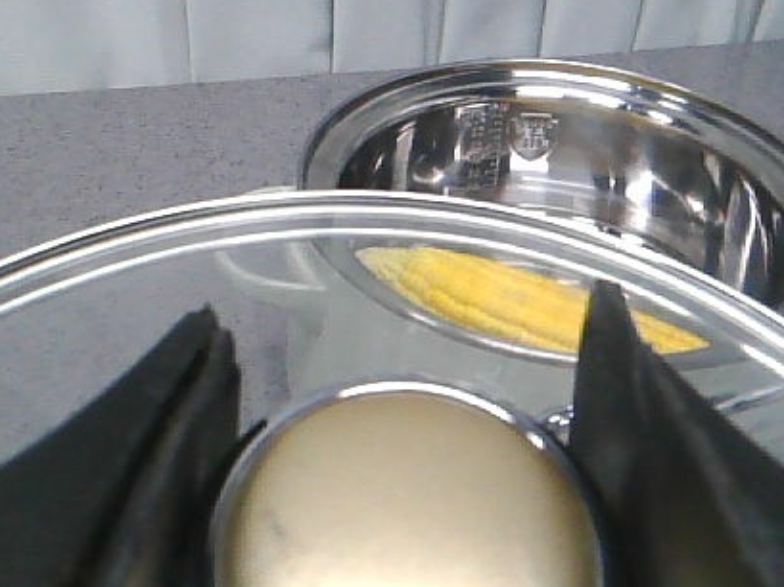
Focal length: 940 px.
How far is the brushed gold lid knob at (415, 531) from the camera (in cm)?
9.3
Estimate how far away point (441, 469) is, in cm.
9.8
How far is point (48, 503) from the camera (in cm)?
7.5
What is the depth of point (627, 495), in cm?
10.1
